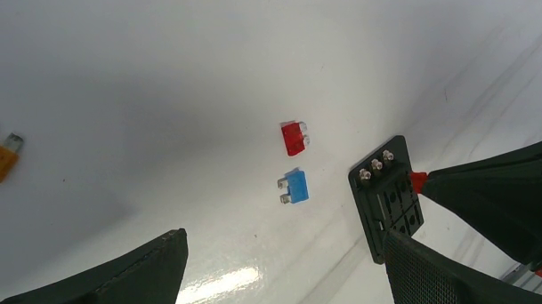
Exercise: find the lateral displacement from the fingertips to the red fuse @ (297, 140).
Answer: 0.014 m right
Exercise: find the lateral displacement from the fingertips to the yellow fuse @ (9, 149).
Answer: 0.099 m left
How far does the TCP still need to travel forward to reach the level of the yellow fuse @ (9, 149)?
Answer: 0.015 m
